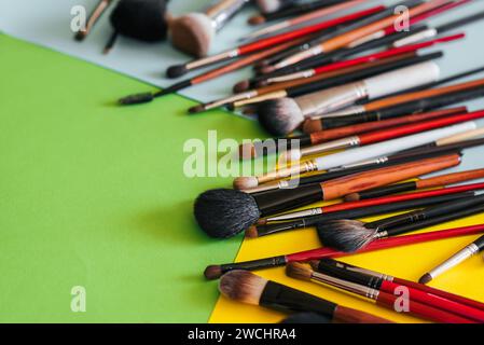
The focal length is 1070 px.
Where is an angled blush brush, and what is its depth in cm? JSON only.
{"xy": [257, 206], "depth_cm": 70.5}
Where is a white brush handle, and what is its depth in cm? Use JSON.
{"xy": [389, 147], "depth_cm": 74.7}
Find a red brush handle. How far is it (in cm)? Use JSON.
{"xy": [387, 54], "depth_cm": 81.7}
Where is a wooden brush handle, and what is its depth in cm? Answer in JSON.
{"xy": [379, 125], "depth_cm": 76.5}
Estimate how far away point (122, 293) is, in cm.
67.3
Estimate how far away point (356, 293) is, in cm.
67.1
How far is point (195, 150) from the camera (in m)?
0.76
